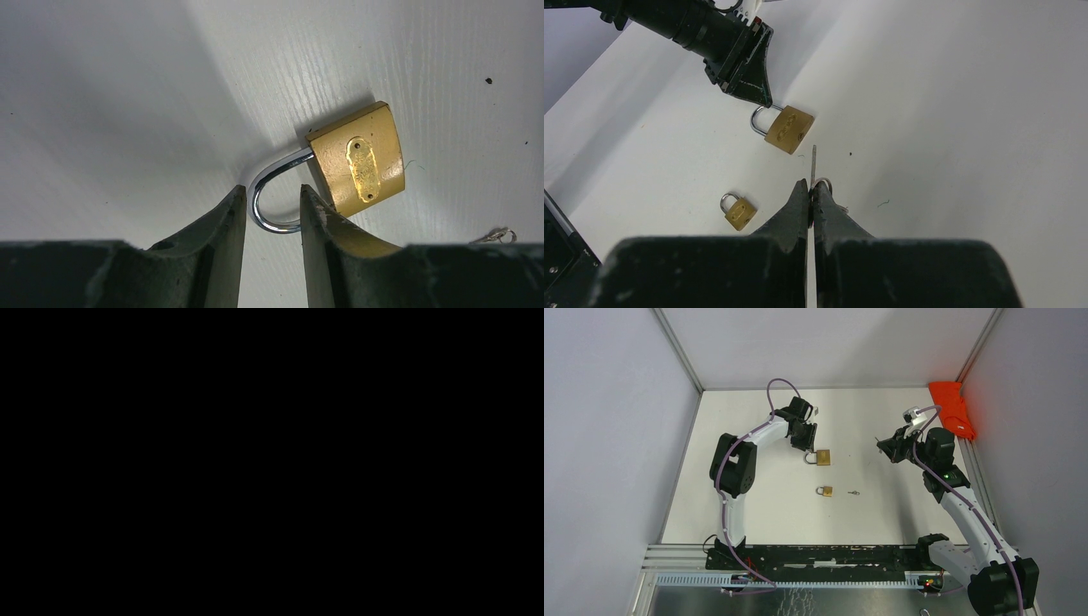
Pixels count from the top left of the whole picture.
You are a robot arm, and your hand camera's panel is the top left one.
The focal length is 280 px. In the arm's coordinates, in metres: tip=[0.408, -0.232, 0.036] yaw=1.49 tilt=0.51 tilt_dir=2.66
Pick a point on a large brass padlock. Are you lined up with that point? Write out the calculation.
Large brass padlock: at (359, 164)
Going straight down, the gripper lands at: (265, 174)
Error right in the image ≈ 0.054 m
Error up in the image ≈ 0.006 m
Image right, in the arm's axes = (cos(yaw), sin(yaw)) = (cos(1.49), sin(1.49)) = (0.081, 0.997)
Image up, in the arm's axes = (-sin(yaw), cos(yaw)) = (-0.997, 0.081)
Move = error right × image right + error up × image up = 0.054 × (0.081, 0.997) + 0.006 × (-0.997, 0.081) = (-0.002, 0.054) m
Target = tip + move = (0.408, -0.232) + (-0.002, 0.054) = (0.406, -0.178) m
Distance to move = √((-0.002)² + 0.054²) = 0.054 m
Lined up (within 0.02 m)? 0.054 ≥ 0.02, so no
